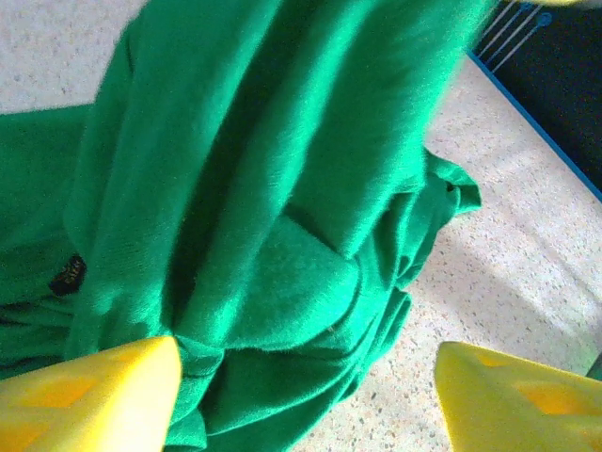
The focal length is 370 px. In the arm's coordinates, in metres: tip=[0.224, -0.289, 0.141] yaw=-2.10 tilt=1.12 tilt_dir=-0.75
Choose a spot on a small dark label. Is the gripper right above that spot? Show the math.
Small dark label: at (68, 275)
Going straight down, the gripper lands at: (239, 398)
Error right in the picture ≈ -0.078 m
Error up in the picture ≈ 0.048 m
Picture right, in the arm's axes = (cos(yaw), sin(yaw)) = (cos(-2.10), sin(-2.10)) = (-0.505, -0.863)
Picture up, in the arm's axes = (-sin(yaw), cos(yaw)) = (0.863, -0.505)
Move = error right × picture right + error up × picture up = -0.078 × (-0.505, -0.863) + 0.048 × (0.863, -0.505) = (0.081, 0.043) m
Target = tip + move = (0.224, -0.289) + (0.081, 0.043) = (0.305, -0.246) m
Distance to move = √(0.081² + 0.043²) = 0.092 m
Lined up (within 0.02 m)? 0.092 ≥ 0.02, so no
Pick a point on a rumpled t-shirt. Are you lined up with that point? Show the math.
Rumpled t-shirt: at (262, 187)
Going straight down, the gripper lands at: (239, 398)
Error right in the picture ≈ -0.022 m (measured in the arm's xy plane; from this camera angle, the point appears right of the landing spot)
Error up in the picture ≈ 0.030 m
Picture right, in the arm's axes = (cos(yaw), sin(yaw)) = (cos(-2.10), sin(-2.10)) = (-0.505, -0.863)
Picture up, in the arm's axes = (-sin(yaw), cos(yaw)) = (0.863, -0.505)
Move = error right × picture right + error up × picture up = -0.022 × (-0.505, -0.863) + 0.030 × (0.863, -0.505) = (0.037, 0.004) m
Target = tip + move = (0.224, -0.289) + (0.037, 0.004) = (0.261, -0.285) m
Distance to move = √(0.037² + 0.004²) = 0.037 m
Lined up (within 0.02 m)? 0.037 ≥ 0.02, so no
